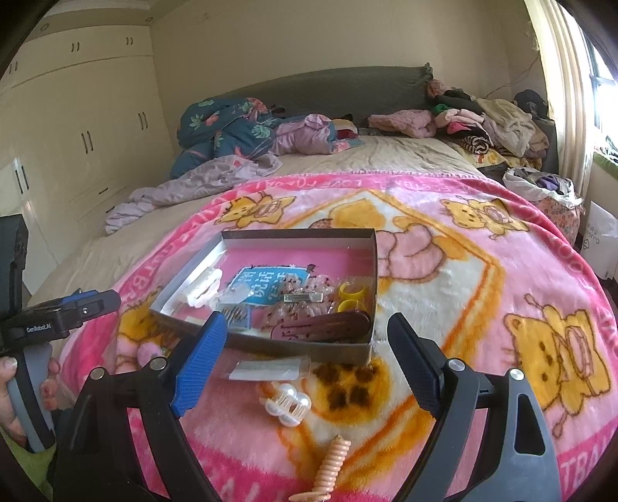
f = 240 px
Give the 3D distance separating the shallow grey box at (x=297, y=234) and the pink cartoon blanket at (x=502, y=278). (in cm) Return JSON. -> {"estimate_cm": 35.9}
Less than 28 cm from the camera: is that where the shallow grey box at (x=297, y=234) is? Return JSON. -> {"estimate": false}
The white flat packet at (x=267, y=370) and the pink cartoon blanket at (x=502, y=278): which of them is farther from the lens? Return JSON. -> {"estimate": "pink cartoon blanket"}
